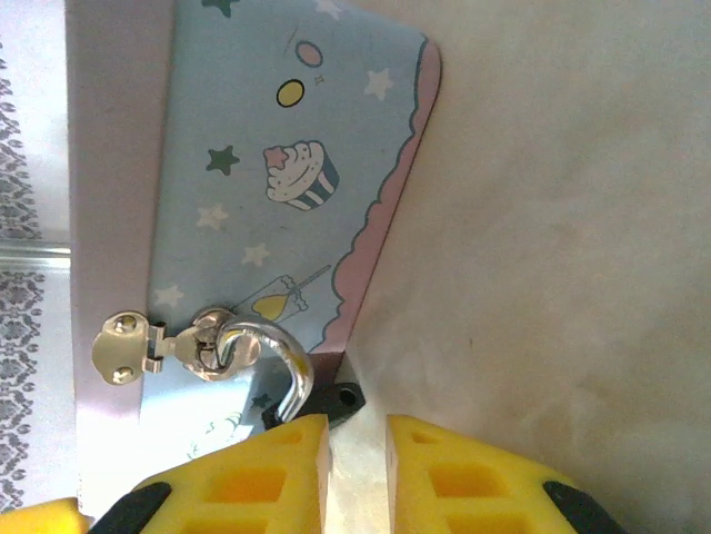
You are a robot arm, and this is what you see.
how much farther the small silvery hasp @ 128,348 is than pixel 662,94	4.2 cm.
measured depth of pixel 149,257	9.4 cm.
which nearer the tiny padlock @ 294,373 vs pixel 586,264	Pixel 586,264.
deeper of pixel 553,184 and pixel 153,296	Pixel 153,296.
